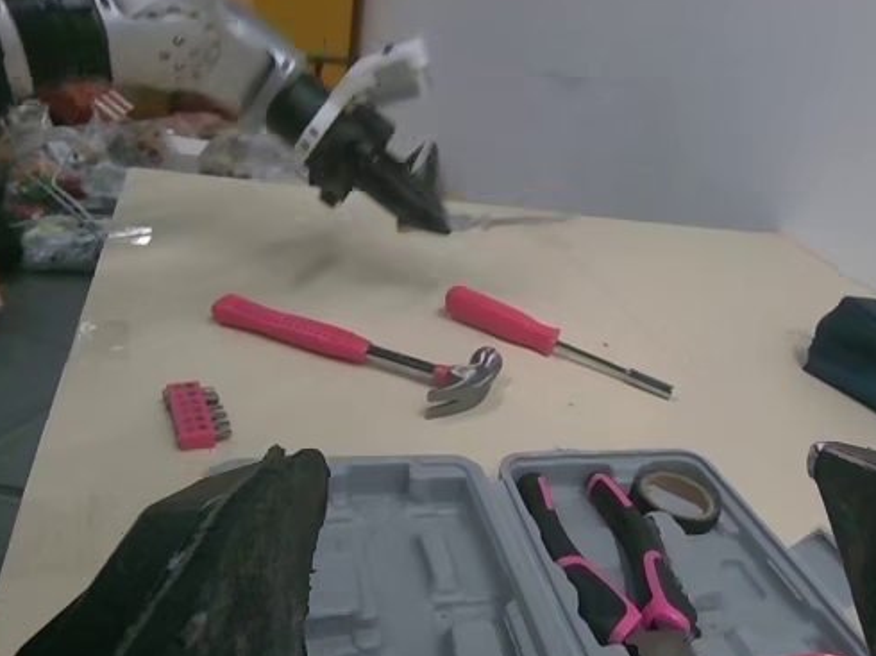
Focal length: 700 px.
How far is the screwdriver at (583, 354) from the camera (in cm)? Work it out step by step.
True size ≈ 17.1 cm
Edges: (445, 296), (671, 391)
Size in pixels = sqrt((671 - 445)^2 + (391 - 296)^2) = 245 px
Depth = focal length * true size / size in pixels = 700 * 17.1 / 245 = 48.9 cm
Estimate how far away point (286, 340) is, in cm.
43.1
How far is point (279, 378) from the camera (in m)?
0.40
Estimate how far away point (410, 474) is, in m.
0.31
